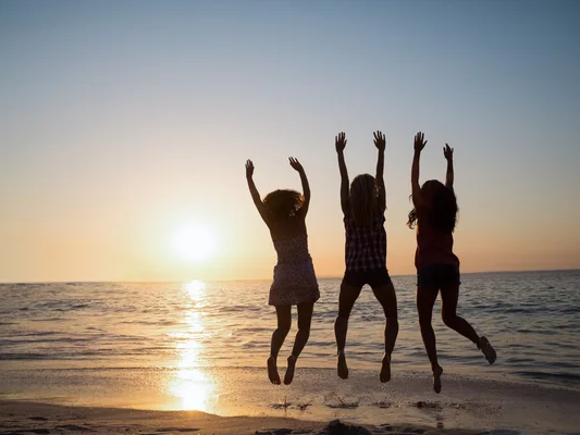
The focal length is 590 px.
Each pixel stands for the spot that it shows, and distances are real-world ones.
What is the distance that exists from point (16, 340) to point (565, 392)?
1524cm

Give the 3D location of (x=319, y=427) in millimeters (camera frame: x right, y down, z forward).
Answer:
(333, 2381, 6685)

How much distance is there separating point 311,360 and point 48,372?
5.39 m

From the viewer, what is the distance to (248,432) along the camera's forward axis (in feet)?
21.5

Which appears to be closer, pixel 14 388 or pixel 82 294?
pixel 14 388

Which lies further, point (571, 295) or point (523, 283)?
point (523, 283)

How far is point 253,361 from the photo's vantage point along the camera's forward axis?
13007mm

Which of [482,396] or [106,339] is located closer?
[482,396]

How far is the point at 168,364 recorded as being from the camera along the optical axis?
12.6 metres

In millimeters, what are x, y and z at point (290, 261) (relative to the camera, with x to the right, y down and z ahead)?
(0, 504, 6762)

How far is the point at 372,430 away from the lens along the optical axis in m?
6.61

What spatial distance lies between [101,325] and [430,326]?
767 inches

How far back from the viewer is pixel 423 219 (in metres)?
6.56

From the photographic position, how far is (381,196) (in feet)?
21.3

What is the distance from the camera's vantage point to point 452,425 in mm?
6984

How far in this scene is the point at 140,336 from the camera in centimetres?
1917

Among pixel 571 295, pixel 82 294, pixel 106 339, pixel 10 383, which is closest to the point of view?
pixel 10 383

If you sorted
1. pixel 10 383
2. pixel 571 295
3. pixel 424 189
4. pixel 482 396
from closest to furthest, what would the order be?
1. pixel 424 189
2. pixel 482 396
3. pixel 10 383
4. pixel 571 295

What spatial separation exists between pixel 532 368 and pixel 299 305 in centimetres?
720

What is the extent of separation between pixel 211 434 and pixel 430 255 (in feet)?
10.2

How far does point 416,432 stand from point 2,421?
15.9ft

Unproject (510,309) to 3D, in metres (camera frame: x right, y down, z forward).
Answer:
(10.28, 4.28, 27.43)

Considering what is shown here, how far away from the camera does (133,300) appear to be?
50.4 meters
